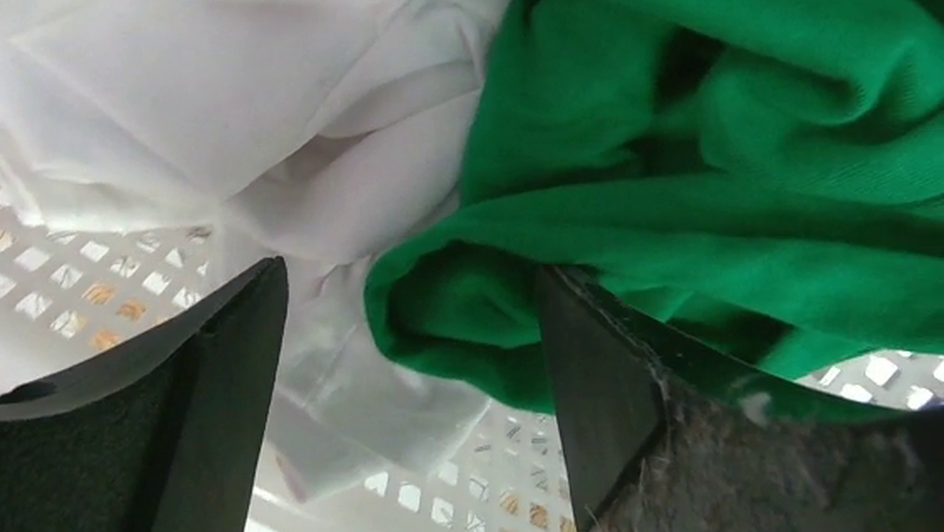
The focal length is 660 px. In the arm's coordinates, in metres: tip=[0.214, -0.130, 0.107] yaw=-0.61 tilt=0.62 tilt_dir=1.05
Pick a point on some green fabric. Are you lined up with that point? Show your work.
Green fabric: at (707, 129)
Where the gripper would land if it went straight down: (413, 268)
Error right in the image ≈ 0.057 m
Error up in the image ≈ 0.036 m
Image right, in the arm's axes = (cos(yaw), sin(yaw)) = (cos(-0.61), sin(-0.61)) = (0.820, -0.573)
Image up, in the arm's axes = (-sin(yaw), cos(yaw)) = (0.573, 0.820)
Move = error right × image right + error up × image up = 0.057 × (0.820, -0.573) + 0.036 × (0.573, 0.820) = (0.067, -0.003) m
Target = tip + move = (0.214, -0.130) + (0.067, -0.003) = (0.281, -0.133) m
Length of the move = √(0.067² + (-0.003)²) = 0.067 m
Lined up (within 0.02 m)? 0.067 ≥ 0.02, so no
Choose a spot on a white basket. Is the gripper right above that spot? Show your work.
White basket: at (5, 301)
Where the gripper would land if it went straight down: (413, 268)
Error right in the image ≈ -0.107 m
Error up in the image ≈ -0.015 m
Image right, in the arm's axes = (cos(yaw), sin(yaw)) = (cos(-0.61), sin(-0.61)) = (0.820, -0.573)
Image up, in the arm's axes = (-sin(yaw), cos(yaw)) = (0.573, 0.820)
Move = error right × image right + error up × image up = -0.107 × (0.820, -0.573) + (-0.015) × (0.573, 0.820) = (-0.096, 0.049) m
Target = tip + move = (0.214, -0.130) + (-0.096, 0.049) = (0.118, -0.081) m
Length of the move = √((-0.096)² + 0.049²) = 0.108 m
Lined up (within 0.02 m)? 0.108 ≥ 0.02, so no
